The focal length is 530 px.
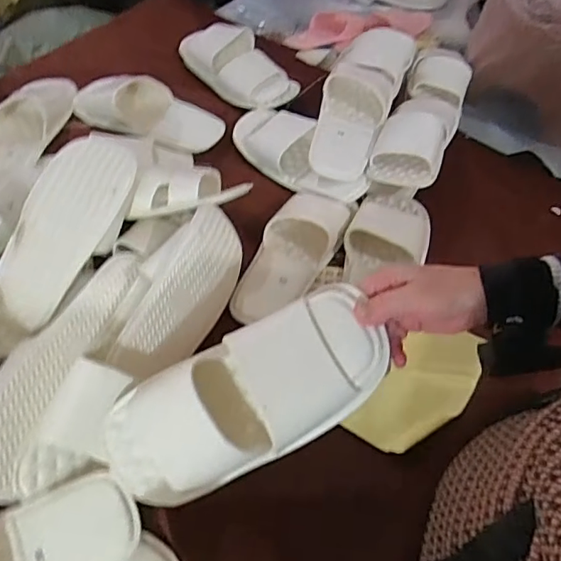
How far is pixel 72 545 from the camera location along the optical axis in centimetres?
49.1

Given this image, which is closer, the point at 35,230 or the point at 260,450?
the point at 260,450

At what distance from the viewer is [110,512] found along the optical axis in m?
0.499

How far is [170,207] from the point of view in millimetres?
640

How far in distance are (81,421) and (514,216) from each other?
1.900ft

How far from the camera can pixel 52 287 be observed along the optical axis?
61.1 centimetres

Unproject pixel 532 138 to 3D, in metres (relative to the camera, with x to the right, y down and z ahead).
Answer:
(0.450, -0.254, 0.921)

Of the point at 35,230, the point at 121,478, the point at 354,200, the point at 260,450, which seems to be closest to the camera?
the point at 260,450

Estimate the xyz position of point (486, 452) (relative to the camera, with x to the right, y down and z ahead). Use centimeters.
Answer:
(15.8, 13.0, 42.2)

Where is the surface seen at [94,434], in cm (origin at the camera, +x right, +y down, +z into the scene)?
(-17.3, 14.1, 50.8)

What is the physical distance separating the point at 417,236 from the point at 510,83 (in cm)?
42.1

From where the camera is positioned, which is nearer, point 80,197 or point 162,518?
point 162,518

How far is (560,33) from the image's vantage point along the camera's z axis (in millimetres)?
783

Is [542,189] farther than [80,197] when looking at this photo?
Yes

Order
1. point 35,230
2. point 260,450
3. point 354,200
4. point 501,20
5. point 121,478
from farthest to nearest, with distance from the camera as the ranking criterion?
1. point 501,20
2. point 354,200
3. point 35,230
4. point 121,478
5. point 260,450

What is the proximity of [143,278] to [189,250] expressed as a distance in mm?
59

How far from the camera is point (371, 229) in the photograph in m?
0.650

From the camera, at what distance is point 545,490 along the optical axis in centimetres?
28.6

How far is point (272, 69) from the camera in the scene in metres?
0.849

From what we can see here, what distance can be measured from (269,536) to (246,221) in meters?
0.365

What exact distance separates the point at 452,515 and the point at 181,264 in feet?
1.149

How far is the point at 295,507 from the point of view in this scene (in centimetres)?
53.1

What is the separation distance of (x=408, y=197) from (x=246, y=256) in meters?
0.235
